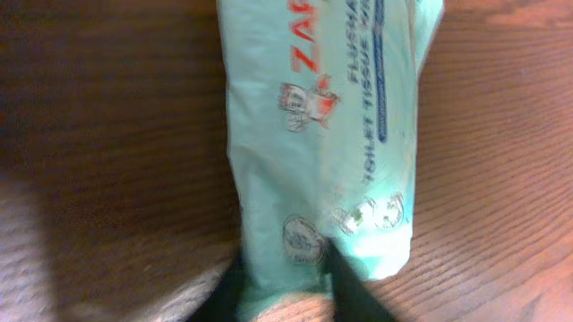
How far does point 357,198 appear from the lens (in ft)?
0.285

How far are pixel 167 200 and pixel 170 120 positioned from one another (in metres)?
0.025

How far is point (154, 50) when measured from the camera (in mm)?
87

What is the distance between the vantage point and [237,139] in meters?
0.082

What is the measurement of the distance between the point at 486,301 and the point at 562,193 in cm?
10.3

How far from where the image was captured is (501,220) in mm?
171

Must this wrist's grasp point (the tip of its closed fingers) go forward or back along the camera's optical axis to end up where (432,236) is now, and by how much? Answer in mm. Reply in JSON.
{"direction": "forward", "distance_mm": 50}

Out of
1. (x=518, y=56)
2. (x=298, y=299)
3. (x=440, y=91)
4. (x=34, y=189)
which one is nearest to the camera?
(x=34, y=189)

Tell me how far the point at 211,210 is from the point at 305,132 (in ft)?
0.138

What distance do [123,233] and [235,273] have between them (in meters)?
0.039

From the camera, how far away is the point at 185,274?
0.094 meters

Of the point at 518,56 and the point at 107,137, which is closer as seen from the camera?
the point at 107,137

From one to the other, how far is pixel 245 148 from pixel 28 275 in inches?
2.63

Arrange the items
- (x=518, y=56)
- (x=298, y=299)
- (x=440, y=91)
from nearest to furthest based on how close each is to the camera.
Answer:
(x=298, y=299), (x=440, y=91), (x=518, y=56)

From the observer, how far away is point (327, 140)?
0.082 m

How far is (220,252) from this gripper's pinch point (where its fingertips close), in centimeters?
2.2

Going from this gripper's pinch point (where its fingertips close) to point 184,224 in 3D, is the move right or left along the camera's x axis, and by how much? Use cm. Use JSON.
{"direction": "left", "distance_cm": 3.2}

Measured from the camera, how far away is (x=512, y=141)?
17.2 cm

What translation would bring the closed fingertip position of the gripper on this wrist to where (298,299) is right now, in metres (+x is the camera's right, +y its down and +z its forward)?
(0.006, 0.020, 0.018)

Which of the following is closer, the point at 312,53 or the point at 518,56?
the point at 312,53

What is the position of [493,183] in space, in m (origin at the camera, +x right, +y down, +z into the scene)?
(0.120, 0.014, 0.165)

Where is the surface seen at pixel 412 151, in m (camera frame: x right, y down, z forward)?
(0.045, -0.003, 0.102)

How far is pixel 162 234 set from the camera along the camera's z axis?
0.091 metres

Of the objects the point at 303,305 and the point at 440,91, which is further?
the point at 440,91

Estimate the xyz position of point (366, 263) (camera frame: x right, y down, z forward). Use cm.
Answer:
(2.6, 3.2, 9.1)

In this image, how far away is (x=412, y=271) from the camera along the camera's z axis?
0.458 feet
